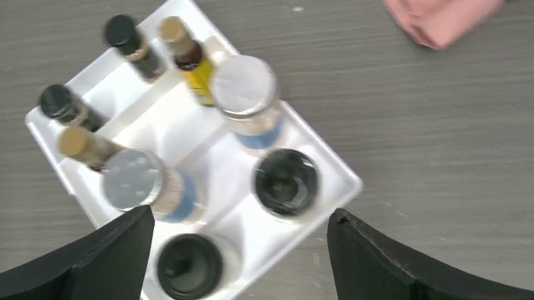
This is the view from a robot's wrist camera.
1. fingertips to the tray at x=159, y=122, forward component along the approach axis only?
29.0 centimetres
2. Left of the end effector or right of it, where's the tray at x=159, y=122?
left
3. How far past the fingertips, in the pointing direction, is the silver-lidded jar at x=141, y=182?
12.2 centimetres
